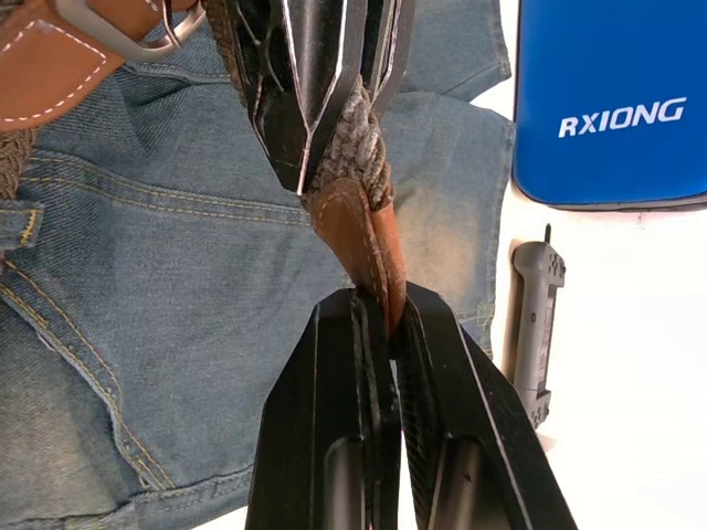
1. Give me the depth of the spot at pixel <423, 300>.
about 79 millimeters
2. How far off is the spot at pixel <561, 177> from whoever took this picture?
about 435 millimeters
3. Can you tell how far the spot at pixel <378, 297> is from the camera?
about 80 millimeters
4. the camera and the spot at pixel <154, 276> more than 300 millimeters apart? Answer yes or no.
no
